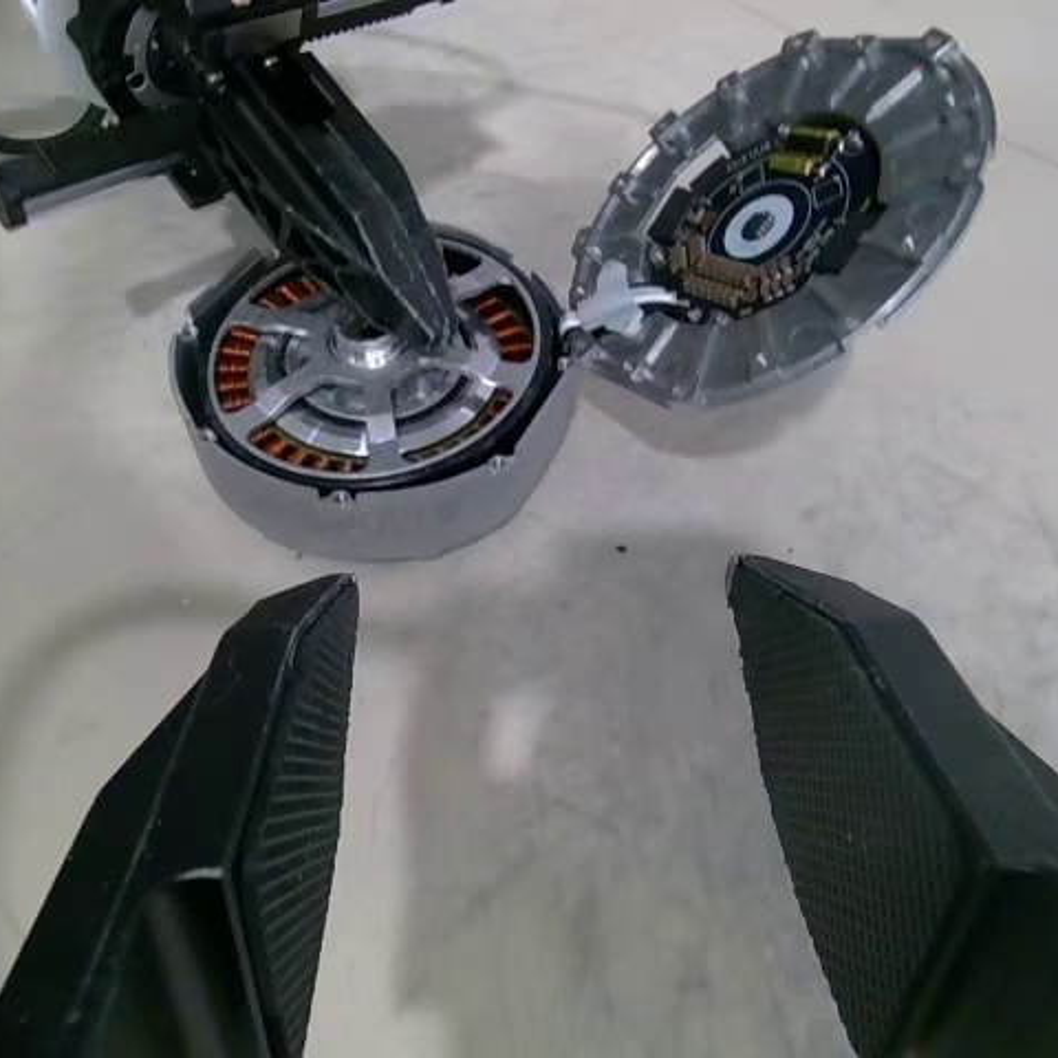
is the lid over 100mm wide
no

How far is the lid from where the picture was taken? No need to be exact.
175mm

